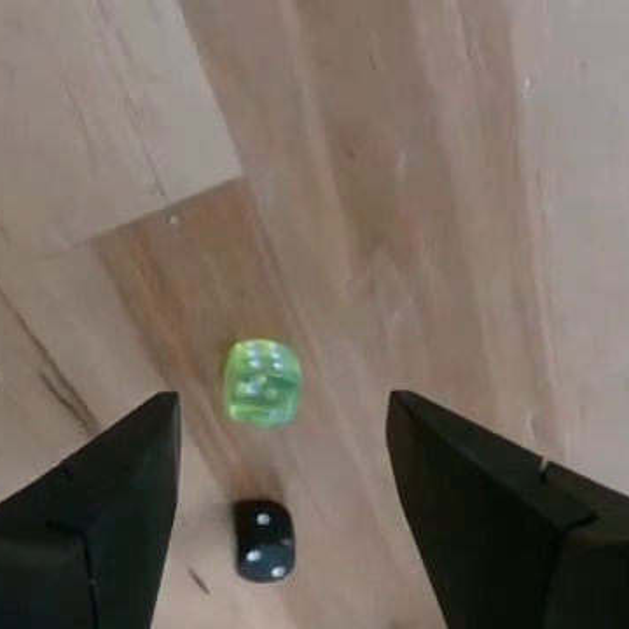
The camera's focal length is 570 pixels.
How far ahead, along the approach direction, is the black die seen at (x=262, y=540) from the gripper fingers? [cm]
approx. 1.2 cm
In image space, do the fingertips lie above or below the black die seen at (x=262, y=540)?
above
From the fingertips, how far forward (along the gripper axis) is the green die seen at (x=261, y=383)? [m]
approx. 0.010 m
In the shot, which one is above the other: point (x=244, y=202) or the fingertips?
point (x=244, y=202)
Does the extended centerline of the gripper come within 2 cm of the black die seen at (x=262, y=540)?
no
